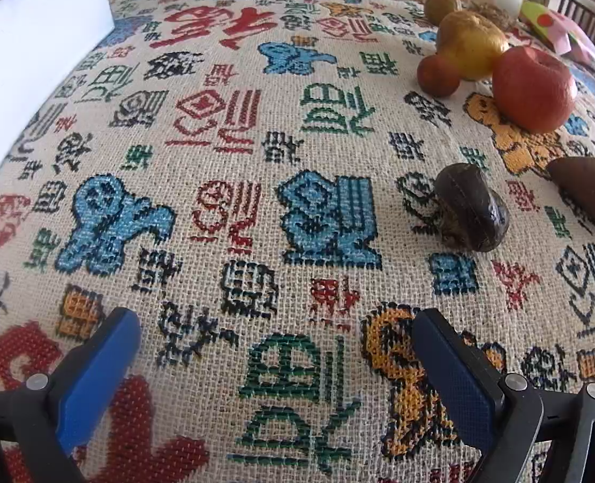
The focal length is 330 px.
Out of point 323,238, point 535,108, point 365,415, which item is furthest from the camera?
point 535,108

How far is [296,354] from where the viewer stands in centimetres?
11.1

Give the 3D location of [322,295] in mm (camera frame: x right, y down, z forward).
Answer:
(10, 20, 123)

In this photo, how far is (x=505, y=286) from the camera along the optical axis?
0.416ft

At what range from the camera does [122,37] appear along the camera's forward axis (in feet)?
0.828

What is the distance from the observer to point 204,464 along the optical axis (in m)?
0.087

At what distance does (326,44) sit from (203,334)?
0.241 meters

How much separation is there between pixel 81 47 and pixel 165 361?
0.969ft

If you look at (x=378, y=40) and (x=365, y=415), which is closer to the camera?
(x=365, y=415)

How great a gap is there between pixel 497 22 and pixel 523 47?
0.282m

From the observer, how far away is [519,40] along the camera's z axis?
32.8cm

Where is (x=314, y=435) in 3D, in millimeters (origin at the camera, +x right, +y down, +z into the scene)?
(7, 64, 96)

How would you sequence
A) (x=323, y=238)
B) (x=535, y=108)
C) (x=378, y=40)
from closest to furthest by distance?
(x=323, y=238), (x=535, y=108), (x=378, y=40)

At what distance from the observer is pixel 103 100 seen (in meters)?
0.190

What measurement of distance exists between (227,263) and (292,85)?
5.29 inches

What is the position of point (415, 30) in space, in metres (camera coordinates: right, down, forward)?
(0.130, -0.218, 0.280)

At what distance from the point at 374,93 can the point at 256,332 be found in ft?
0.559

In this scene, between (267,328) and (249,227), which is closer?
(267,328)

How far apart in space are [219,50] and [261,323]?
0.717ft

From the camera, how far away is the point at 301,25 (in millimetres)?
264

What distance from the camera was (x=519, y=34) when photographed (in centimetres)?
34.4

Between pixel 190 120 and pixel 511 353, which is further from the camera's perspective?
pixel 190 120

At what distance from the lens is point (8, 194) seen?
0.141m
